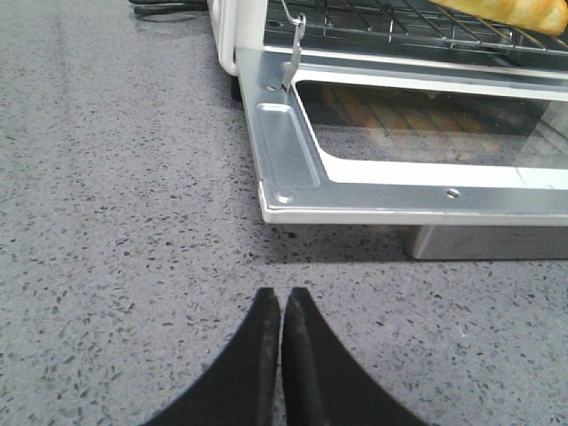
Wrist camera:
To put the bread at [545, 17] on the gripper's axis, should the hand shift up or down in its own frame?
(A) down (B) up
(B)
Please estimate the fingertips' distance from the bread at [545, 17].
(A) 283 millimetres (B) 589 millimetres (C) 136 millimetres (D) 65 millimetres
(A)
